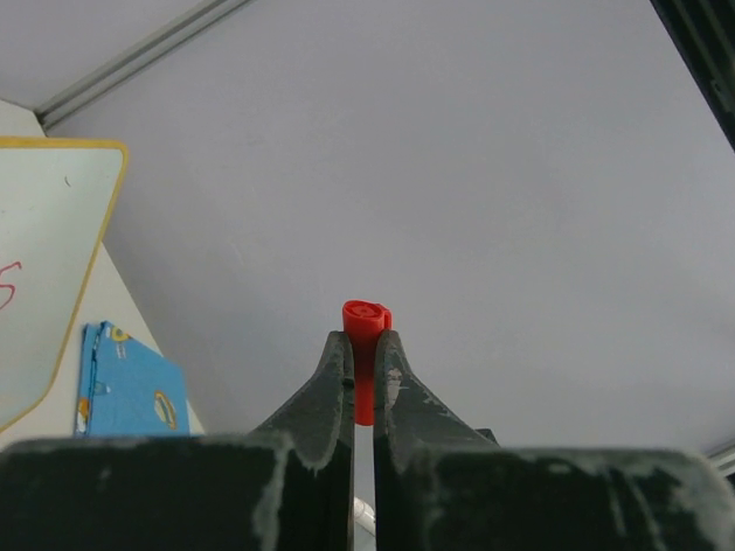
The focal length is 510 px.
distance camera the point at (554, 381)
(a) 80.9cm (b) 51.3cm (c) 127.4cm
(a)
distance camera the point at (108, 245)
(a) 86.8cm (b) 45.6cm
(a)
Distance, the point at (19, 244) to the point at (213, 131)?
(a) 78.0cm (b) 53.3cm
(b)
